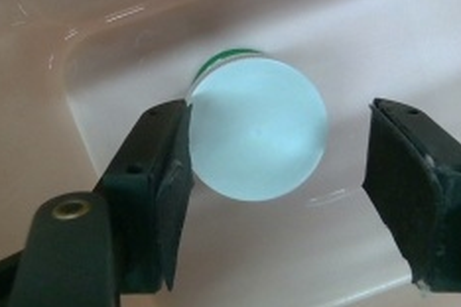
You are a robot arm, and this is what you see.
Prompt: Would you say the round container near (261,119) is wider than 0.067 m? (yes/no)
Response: No

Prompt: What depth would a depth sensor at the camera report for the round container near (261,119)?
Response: 0.094 m

